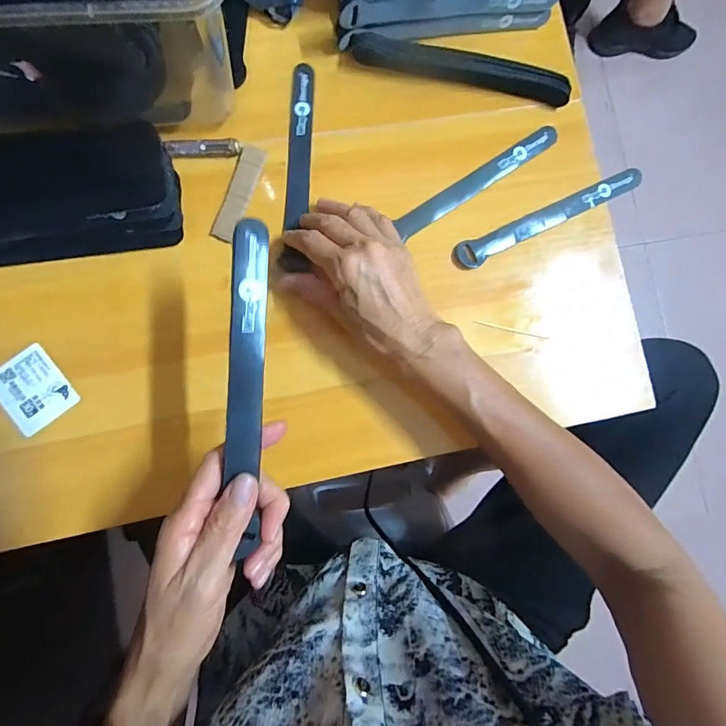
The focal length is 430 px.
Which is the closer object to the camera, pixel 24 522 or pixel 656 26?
pixel 24 522

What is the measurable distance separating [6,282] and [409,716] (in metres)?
0.431

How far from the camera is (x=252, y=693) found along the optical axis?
0.866 ft

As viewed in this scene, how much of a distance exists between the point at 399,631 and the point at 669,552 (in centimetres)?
18.3

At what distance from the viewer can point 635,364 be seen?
39.2 centimetres

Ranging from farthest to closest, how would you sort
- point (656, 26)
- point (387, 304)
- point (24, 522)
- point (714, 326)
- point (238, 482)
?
point (714, 326)
point (656, 26)
point (24, 522)
point (387, 304)
point (238, 482)

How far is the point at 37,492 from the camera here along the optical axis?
1.119 feet

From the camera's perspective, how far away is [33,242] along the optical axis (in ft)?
1.229

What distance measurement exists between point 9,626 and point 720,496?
186.1 centimetres

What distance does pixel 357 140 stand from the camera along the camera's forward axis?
38.3 centimetres

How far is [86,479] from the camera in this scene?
0.346 metres

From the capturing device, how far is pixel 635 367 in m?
0.391

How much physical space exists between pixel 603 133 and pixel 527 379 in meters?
0.964

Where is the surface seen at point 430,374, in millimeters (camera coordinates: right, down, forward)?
(49, 7, 305)

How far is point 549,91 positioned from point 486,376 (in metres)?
0.289

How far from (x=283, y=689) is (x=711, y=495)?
1.735 metres

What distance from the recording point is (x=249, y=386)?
259mm

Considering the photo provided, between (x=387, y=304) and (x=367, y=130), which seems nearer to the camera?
(x=387, y=304)

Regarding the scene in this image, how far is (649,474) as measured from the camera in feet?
1.486

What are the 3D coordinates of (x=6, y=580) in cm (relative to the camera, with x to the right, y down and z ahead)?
(-42.1, 25.6, 52.7)

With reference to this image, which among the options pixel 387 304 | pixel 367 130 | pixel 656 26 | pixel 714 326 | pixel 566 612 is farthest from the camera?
pixel 714 326

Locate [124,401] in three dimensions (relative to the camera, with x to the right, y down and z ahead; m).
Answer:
(-0.195, 0.030, 0.356)

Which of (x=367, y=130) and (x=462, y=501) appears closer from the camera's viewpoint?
(x=367, y=130)
